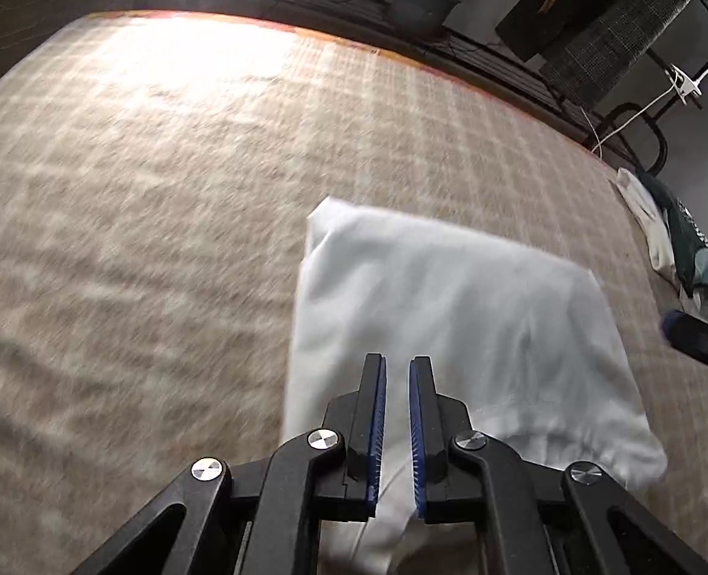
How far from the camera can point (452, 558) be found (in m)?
0.148

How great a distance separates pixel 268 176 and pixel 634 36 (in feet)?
2.387

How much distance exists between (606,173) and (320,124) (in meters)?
0.446

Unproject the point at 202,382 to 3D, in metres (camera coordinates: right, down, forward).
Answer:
(-0.071, 0.044, 0.161)

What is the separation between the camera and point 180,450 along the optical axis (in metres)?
0.143

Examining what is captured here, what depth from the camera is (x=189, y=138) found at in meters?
0.230

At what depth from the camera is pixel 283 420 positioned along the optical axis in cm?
16.1

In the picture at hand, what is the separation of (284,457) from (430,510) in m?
0.036

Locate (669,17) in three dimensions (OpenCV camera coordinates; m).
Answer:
(0.573, -0.510, 0.368)

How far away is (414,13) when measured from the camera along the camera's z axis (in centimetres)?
64.6

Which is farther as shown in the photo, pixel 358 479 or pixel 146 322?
pixel 146 322

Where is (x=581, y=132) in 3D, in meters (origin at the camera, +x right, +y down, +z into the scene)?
(0.611, -0.423, 0.822)

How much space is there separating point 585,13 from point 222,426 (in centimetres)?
90.4

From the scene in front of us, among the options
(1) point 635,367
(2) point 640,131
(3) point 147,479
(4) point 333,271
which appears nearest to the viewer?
(3) point 147,479

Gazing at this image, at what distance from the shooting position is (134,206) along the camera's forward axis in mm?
194

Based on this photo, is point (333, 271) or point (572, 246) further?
point (572, 246)

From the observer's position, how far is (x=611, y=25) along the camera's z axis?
1.519 ft

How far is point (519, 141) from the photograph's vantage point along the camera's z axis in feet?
1.242

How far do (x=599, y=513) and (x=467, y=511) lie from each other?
0.098 feet

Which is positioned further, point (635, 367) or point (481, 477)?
point (635, 367)

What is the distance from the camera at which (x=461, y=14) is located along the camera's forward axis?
1038 millimetres

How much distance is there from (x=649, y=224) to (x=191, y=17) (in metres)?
0.643

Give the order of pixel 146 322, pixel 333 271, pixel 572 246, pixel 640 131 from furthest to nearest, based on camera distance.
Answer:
pixel 640 131
pixel 572 246
pixel 333 271
pixel 146 322
